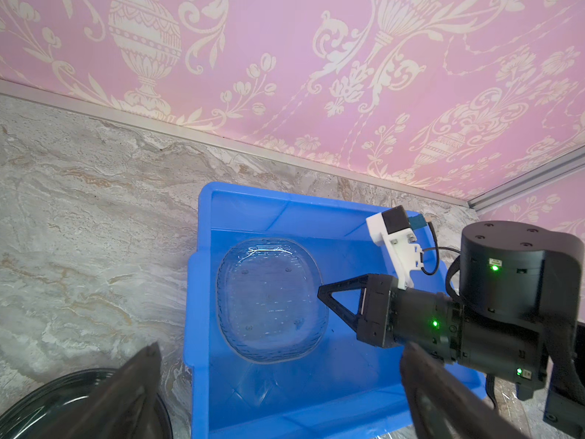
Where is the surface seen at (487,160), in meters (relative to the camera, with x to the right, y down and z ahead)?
(0.453, -0.128, 0.600)

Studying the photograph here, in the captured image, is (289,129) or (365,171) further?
(365,171)

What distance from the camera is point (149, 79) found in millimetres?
341

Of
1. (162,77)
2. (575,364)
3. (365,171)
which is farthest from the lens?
(365,171)

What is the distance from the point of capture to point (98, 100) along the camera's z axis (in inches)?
14.06

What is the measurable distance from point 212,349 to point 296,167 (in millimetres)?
319

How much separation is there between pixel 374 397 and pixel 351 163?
1.317 feet

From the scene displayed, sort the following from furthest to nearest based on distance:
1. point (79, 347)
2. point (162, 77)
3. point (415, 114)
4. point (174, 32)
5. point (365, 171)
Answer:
1. point (365, 171)
2. point (415, 114)
3. point (162, 77)
4. point (174, 32)
5. point (79, 347)

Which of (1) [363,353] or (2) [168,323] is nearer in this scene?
(2) [168,323]

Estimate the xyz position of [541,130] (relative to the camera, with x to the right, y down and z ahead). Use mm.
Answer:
(506, -169, 528)

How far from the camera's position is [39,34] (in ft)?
0.912

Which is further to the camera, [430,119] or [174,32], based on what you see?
[430,119]

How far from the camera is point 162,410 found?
0.233 m

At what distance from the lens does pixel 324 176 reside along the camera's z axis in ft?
1.655

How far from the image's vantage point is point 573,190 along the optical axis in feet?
2.012

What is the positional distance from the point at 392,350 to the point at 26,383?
0.441 meters

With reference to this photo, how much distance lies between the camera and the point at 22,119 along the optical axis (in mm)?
292

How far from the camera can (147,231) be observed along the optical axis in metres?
0.308

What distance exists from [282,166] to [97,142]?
0.285 m

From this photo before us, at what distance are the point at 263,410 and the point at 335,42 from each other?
43.4 cm

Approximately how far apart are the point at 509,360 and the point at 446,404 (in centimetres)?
19.5

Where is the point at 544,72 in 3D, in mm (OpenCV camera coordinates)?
(395, -216, 406)

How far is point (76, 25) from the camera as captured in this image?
0.276 metres
